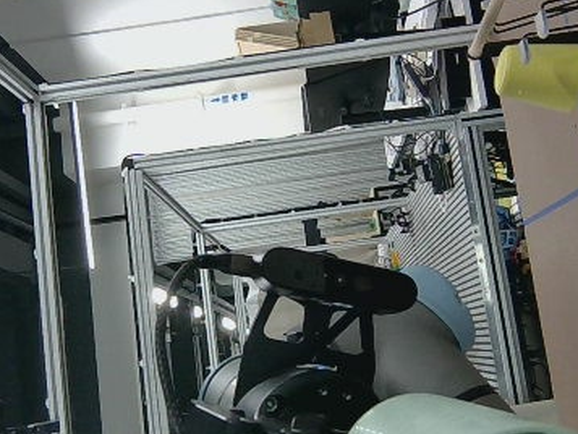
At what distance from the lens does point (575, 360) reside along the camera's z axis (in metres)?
1.229

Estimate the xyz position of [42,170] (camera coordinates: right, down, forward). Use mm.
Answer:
(-478, -89, 1452)

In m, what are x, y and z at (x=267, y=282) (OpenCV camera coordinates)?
(-0.011, 0.033, 0.373)

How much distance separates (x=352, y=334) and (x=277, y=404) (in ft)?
0.260

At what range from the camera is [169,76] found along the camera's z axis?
1.496m

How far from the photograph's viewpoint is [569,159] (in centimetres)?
113.9

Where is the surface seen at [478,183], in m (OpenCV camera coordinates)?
(0.522, -0.091, 2.066)

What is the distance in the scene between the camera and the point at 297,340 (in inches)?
15.78

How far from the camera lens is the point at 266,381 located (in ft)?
1.244

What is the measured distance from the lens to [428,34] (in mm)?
1478

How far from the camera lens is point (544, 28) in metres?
0.719

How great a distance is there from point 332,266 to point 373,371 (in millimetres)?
71

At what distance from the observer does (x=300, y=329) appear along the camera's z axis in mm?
415

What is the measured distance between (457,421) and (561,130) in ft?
3.447

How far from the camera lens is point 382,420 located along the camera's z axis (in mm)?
230

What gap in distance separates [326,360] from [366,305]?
0.137 ft
